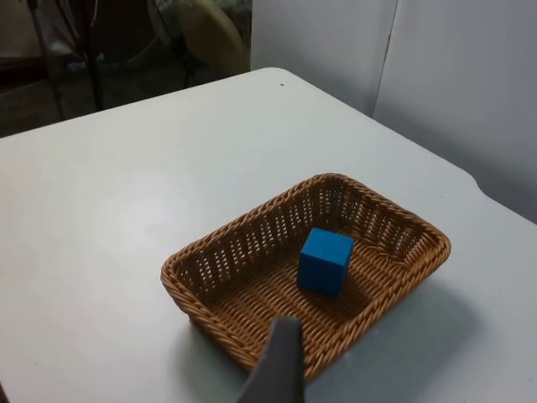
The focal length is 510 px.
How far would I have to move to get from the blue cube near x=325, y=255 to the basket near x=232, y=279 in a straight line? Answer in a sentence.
A straight line from the blue cube near x=325, y=255 to the basket near x=232, y=279 would be 11 centimeters long.
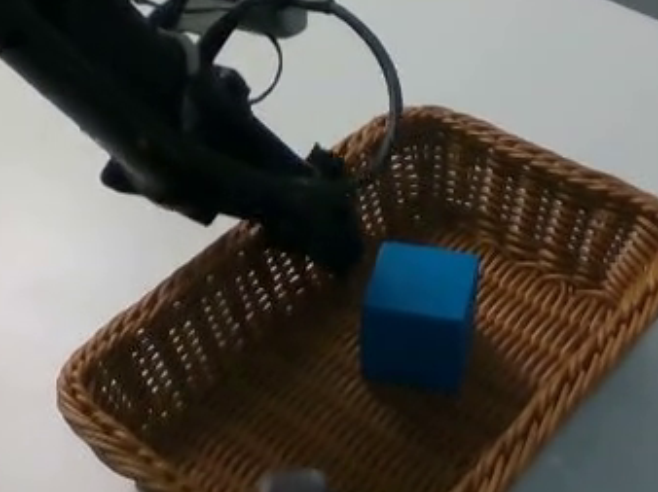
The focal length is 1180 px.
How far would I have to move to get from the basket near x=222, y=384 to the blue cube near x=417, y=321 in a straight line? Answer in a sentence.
A straight line from the basket near x=222, y=384 to the blue cube near x=417, y=321 would be 11 centimeters long.
